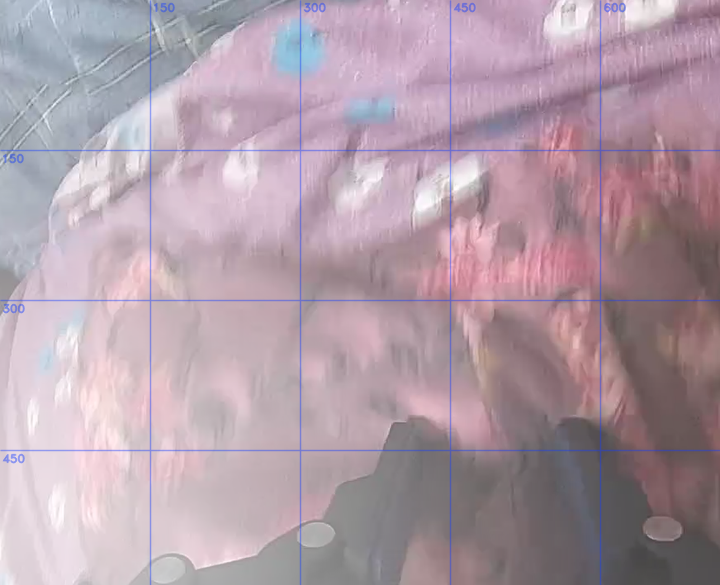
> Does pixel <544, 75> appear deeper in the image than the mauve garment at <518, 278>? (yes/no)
yes
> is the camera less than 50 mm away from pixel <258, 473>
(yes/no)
no
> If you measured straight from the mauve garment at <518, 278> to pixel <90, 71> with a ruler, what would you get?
301 mm
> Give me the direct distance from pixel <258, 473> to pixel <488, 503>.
51 mm
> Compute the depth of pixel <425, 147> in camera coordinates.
165 mm
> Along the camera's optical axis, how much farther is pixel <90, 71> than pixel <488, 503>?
184 mm
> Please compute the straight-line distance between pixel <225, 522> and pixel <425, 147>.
128 mm
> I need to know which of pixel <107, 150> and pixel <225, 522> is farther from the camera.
pixel <107, 150>
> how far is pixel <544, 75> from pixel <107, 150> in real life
252 mm
